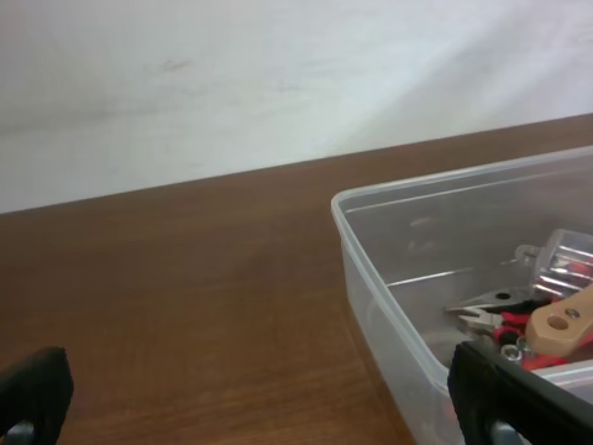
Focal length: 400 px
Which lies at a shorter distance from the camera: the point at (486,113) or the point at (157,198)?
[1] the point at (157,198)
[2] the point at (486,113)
[1]
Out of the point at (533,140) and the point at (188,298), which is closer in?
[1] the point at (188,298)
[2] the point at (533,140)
[1]
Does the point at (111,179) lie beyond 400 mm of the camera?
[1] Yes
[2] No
[1]
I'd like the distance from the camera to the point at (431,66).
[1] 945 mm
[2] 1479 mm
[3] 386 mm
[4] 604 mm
[4]
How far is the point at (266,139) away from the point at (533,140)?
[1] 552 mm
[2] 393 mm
[2]
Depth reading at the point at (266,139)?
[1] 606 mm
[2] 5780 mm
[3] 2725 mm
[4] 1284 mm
[1]
